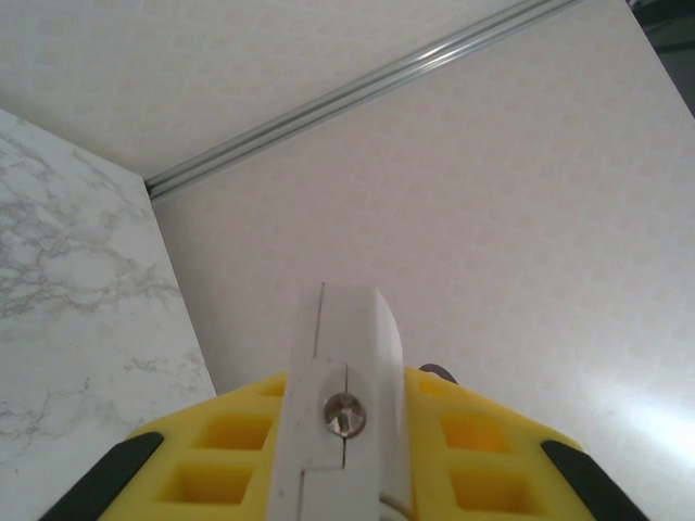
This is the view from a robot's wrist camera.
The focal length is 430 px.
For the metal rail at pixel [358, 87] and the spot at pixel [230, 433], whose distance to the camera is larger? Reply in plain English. Of the metal rail at pixel [358, 87] and the spot at pixel [230, 433], the more remote from the camera is the metal rail at pixel [358, 87].
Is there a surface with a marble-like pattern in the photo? Yes, a white surface with grey marble-like veins is on the left.
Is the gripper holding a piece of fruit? No, it isn't.
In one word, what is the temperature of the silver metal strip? Unknown
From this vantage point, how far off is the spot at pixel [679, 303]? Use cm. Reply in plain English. Judging by eye, the spot at pixel [679, 303] is 69.8 cm from the camera.
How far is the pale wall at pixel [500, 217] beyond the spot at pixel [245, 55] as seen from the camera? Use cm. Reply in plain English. The distance from the camera to the pale wall at pixel [500, 217] exceeds that to the spot at pixel [245, 55] by 14.1 cm.
